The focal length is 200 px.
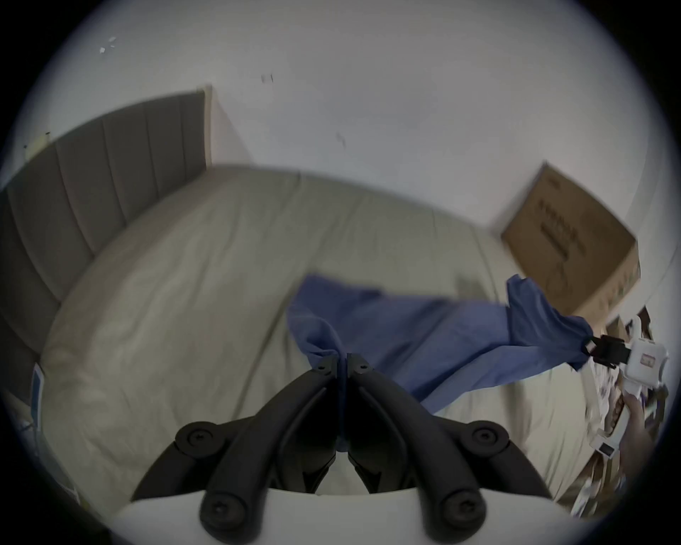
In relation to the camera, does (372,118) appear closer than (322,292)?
No

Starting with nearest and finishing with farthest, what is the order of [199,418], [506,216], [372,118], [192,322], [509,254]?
[199,418] < [192,322] < [372,118] < [509,254] < [506,216]

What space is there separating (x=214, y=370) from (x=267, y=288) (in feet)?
0.52

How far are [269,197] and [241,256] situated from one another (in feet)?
0.85

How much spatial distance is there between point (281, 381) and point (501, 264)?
0.79 meters

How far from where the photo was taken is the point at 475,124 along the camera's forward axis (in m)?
0.53

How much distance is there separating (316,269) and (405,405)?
0.33m

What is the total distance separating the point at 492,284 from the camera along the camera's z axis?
0.49m

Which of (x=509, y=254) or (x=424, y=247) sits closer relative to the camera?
(x=424, y=247)

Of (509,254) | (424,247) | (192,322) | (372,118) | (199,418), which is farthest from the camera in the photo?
(509,254)

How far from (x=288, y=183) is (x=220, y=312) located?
1.649 ft

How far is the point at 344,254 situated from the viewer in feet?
1.40

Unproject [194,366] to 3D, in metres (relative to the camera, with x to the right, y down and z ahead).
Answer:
(-0.199, 0.127, 0.209)

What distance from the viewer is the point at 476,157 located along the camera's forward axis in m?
0.63

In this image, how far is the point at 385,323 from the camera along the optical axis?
290 mm

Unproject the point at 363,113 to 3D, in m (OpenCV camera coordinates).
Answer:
(0.083, -0.588, 0.587)

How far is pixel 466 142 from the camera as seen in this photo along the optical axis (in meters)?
0.60

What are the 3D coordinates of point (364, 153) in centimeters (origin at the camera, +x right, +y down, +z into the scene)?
(9.3, -47.5, 70.3)

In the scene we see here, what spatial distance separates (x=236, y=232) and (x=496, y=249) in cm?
91.3

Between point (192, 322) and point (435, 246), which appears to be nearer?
point (192, 322)

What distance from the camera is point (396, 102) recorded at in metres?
0.54

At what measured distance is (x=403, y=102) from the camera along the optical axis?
53.7 centimetres

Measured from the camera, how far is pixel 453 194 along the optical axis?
30.59 inches
